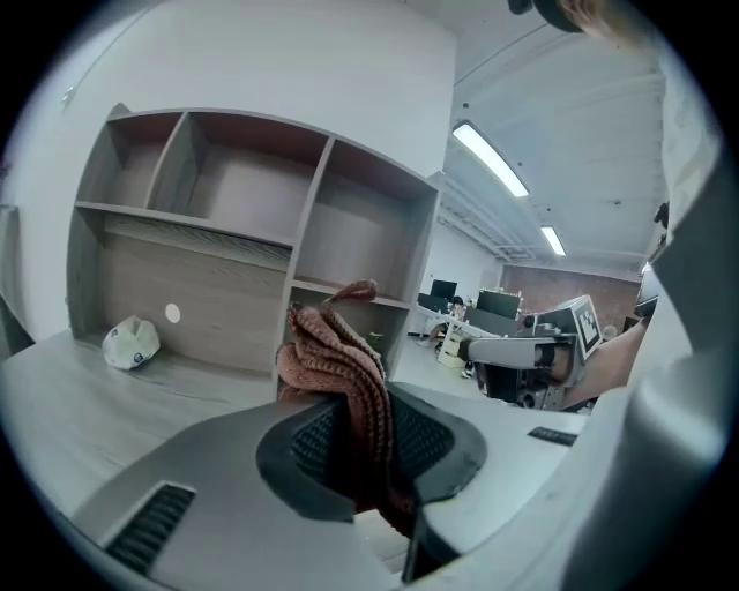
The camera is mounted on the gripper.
Input: Is the red-brown cloth located at (x=343, y=361) farther from the camera than the spot at (x=493, y=187), or is it the other way around?
Output: The spot at (x=493, y=187).
Input: Tell me the distance from the camera to the spot at (x=389, y=406).
Output: Roughly 8.7 centimeters.
Input: For the log: distance between the red-brown cloth located at (x=343, y=361) and the spot at (x=493, y=179)?
Output: Roughly 303.5 centimeters.
Input: Which is at less depth: the spot at (x=432, y=214) or the spot at (x=493, y=179)?
Output: The spot at (x=432, y=214).
Input: How far is the spot at (x=215, y=357) from where the picture was taken?
Output: Roughly 35.8 centimeters.
